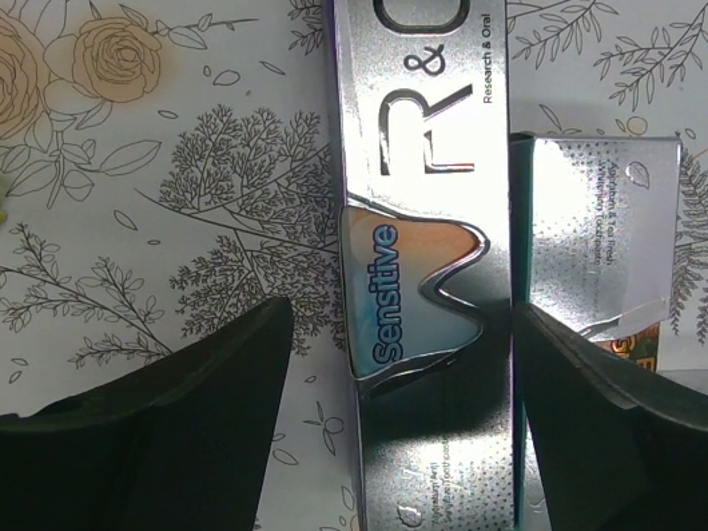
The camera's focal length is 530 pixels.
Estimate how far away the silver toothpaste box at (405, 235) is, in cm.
14.8
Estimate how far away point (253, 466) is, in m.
0.115
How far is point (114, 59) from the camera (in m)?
0.164
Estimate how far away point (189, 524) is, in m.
0.083
